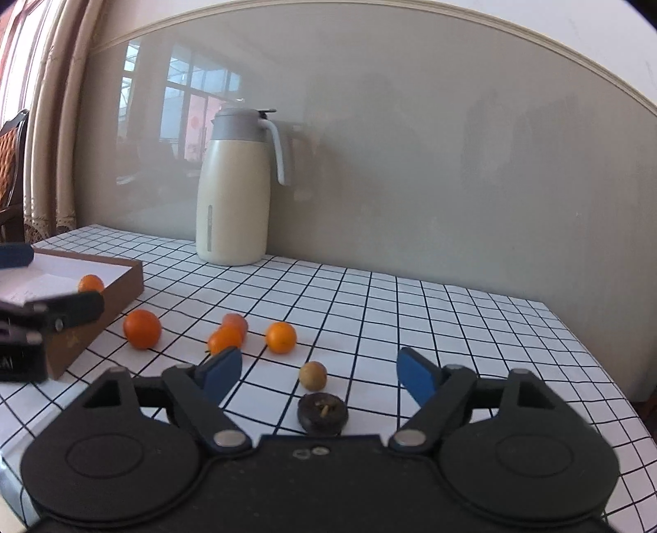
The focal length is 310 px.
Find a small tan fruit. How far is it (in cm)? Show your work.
Pixel: (313, 375)
Edge pixels: (298, 376), (327, 376)
Apparent size = 327 - 298 = 29 px
Physical size ~ 2.5 cm
Distance = focal length * physical size / apparent size = 310 * 2.5 / 29 = 26.7 cm
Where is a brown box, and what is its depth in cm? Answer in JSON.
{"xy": [123, 283], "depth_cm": 33.1}
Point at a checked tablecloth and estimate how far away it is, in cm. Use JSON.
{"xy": [411, 312], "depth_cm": 44.1}
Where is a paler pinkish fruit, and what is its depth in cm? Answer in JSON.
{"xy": [236, 323], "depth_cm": 31.3}
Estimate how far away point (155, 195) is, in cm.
63.9
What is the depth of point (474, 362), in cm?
32.7
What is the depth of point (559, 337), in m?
0.391
